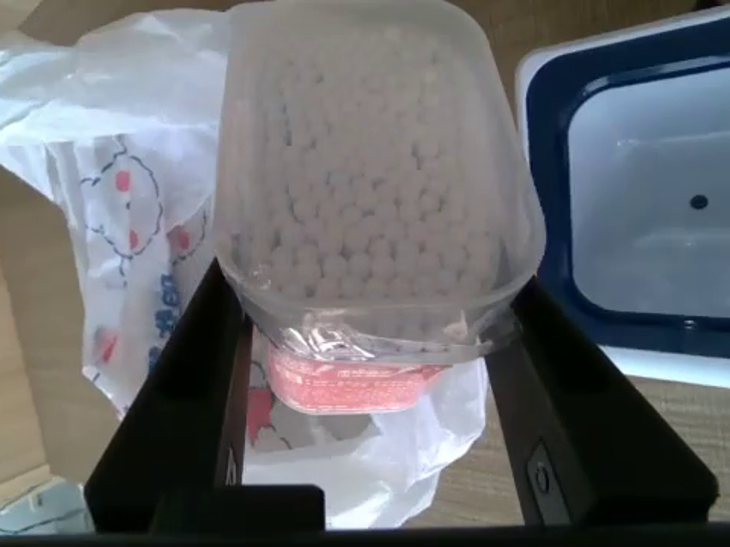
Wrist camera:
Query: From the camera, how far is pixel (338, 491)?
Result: Approximately 20.7 centimeters.
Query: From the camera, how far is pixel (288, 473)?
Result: Approximately 23.1 centimeters.
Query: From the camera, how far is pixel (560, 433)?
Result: Approximately 7.9 centimeters.
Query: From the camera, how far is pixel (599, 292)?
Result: Approximately 16.1 centimeters.
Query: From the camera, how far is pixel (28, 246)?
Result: Approximately 51.2 centimeters.
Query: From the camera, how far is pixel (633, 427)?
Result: Approximately 7.8 centimeters.
